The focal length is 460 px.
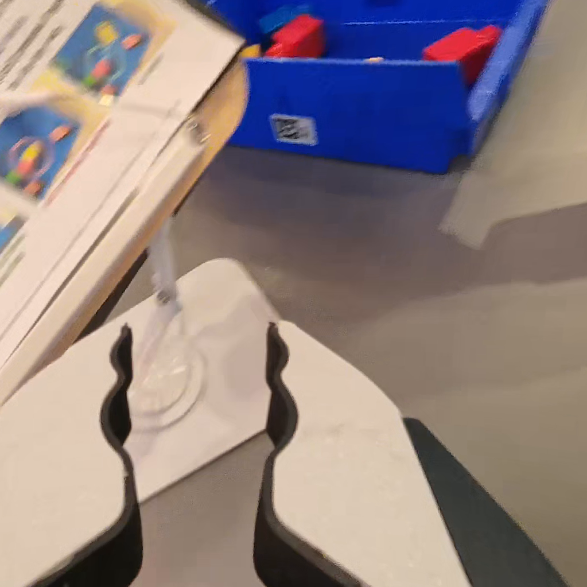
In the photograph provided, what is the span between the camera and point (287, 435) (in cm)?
8.7

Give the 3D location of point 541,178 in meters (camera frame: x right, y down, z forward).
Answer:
(0.177, -0.078, 0.413)

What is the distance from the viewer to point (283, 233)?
43.1 cm

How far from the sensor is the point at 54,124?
221 mm

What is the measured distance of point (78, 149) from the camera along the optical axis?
222mm

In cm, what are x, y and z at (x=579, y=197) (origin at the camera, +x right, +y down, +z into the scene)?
(19.5, -6.0, 39.7)

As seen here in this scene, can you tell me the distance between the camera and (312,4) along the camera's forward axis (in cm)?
57.0

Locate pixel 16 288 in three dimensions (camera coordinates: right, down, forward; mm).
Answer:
(-126, -2, 192)

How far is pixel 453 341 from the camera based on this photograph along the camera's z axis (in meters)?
0.348

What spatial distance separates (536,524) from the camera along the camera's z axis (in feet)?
0.904

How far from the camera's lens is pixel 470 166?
43.4 centimetres

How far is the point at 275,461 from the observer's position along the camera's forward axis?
0.258 feet
